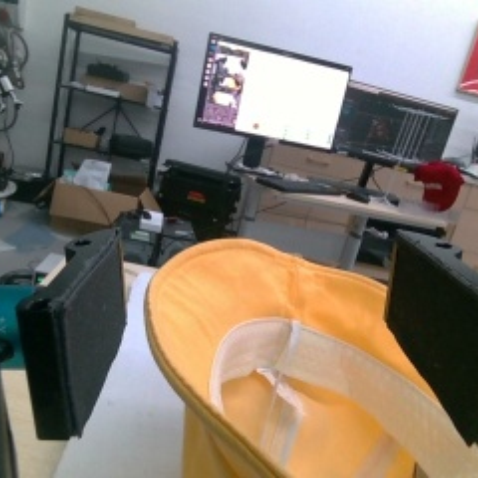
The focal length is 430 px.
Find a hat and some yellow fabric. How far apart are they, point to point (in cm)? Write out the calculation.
Hat: at (439, 174), depth ~ 173.4 cm
Yellow fabric: at (228, 283), depth ~ 22.1 cm
Gap in the image plane ~ 93.9 cm
Depth gap = 173.4 - 22.1 = 151.3 cm
Distance = sqrt(gap in the image plane**2 + depth gap**2) = sqrt(93.9**2 + 151.3**2) = 178.1 cm
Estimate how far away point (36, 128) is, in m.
3.122
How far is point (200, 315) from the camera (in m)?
0.191
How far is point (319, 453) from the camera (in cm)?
24.9
